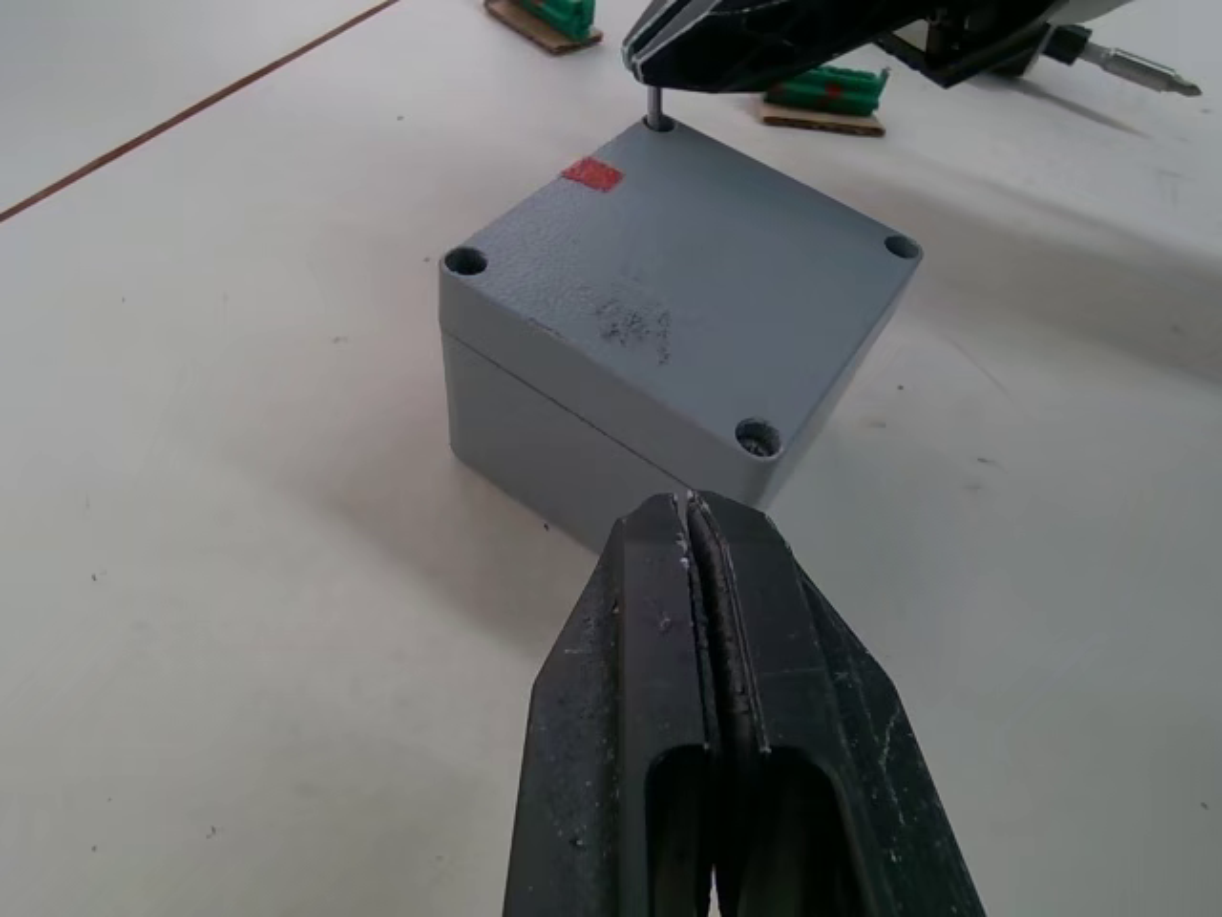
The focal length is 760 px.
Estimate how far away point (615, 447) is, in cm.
14.2
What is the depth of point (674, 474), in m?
0.136
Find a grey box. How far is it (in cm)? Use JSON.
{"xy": [655, 333], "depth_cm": 13.5}
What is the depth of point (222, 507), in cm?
16.6
